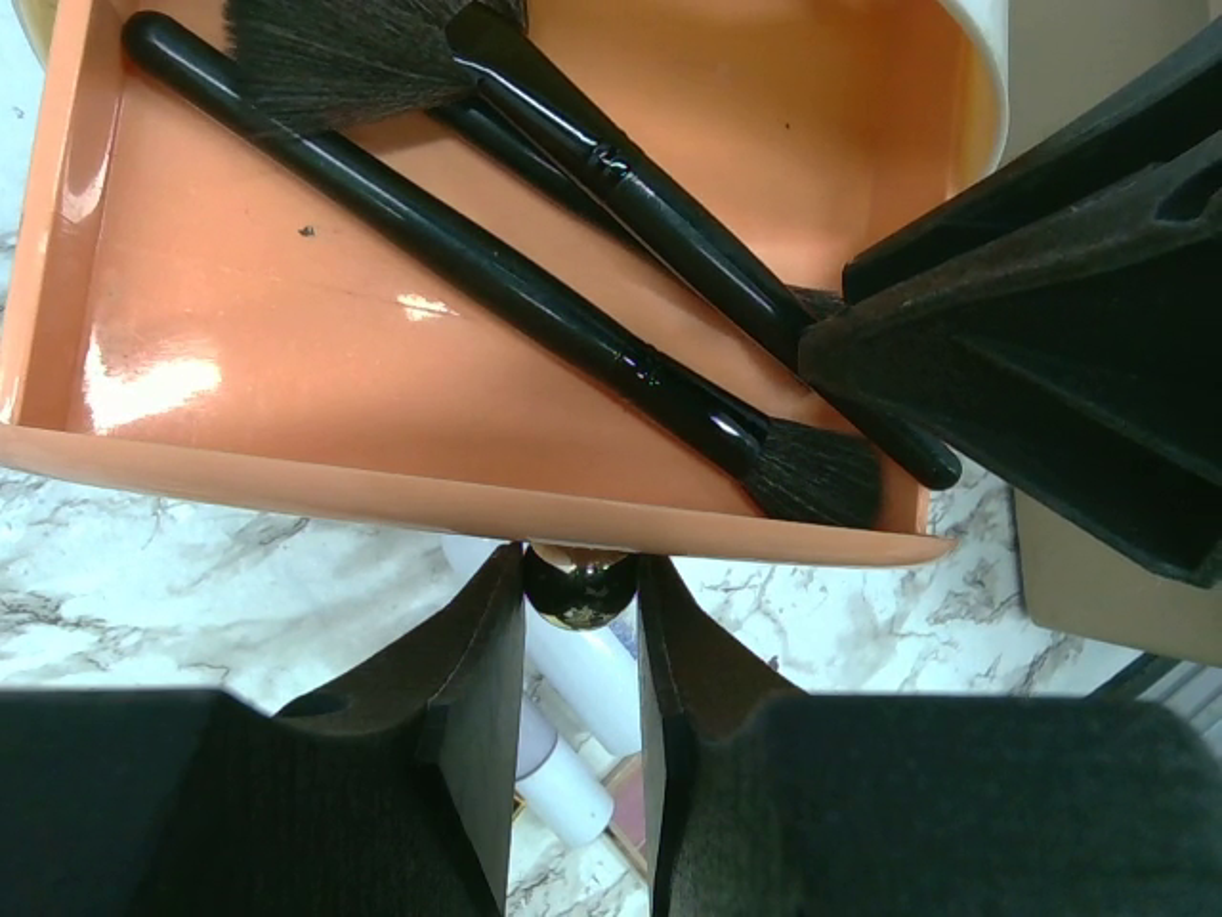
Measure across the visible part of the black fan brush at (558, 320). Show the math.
Actual size ≈ 18.3 cm
Edges: (145, 69), (874, 513)
Size in the image = √((874 - 145)² + (513 - 69)²) = 854 px
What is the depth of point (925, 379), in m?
0.137
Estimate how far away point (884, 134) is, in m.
0.210
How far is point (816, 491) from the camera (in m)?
0.190
